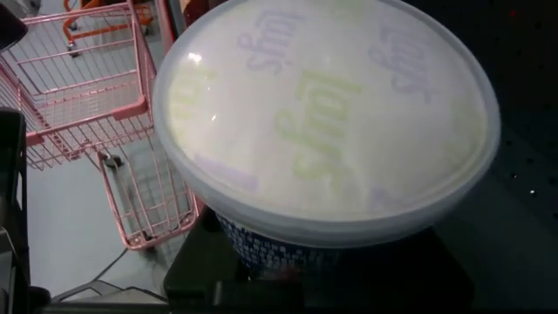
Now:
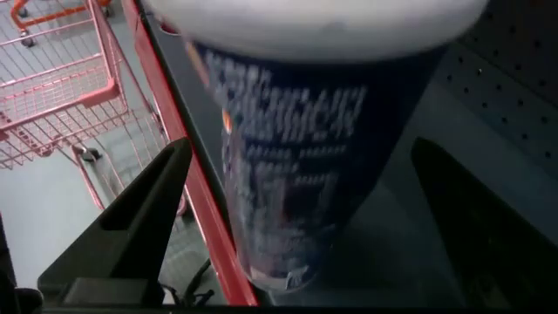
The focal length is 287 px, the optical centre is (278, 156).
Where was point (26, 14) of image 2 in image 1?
[76, 28]
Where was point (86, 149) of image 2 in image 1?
[110, 156]
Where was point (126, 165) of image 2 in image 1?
[145, 174]
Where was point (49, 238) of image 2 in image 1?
[64, 238]
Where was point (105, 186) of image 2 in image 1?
[123, 192]
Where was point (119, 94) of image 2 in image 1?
[147, 110]
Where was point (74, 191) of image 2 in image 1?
[93, 195]
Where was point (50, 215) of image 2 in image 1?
[68, 215]
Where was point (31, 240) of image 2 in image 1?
[48, 237]
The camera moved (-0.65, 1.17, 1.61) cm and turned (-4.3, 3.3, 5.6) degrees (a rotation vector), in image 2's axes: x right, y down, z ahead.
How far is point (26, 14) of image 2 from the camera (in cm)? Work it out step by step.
Match in image 1: (76, 28)
Lens distortion: small
With the camera's turn undone = (76, 28) rotated by (4.3, -3.3, -5.6) degrees = (28, 18)
Disparity in y = 18 − 14 = 4 px, too small to triangulate
Estimated depth ≈ 170.1 cm
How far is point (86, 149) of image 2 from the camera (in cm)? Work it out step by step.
Match in image 1: (110, 156)
Lens distortion: small
With the camera's turn undone = (110, 156) rotated by (4.3, -3.3, -5.6) degrees = (87, 152)
Disparity in y = 152 − 149 = 3 px, too small to triangulate
Estimated depth ≈ 124.3 cm
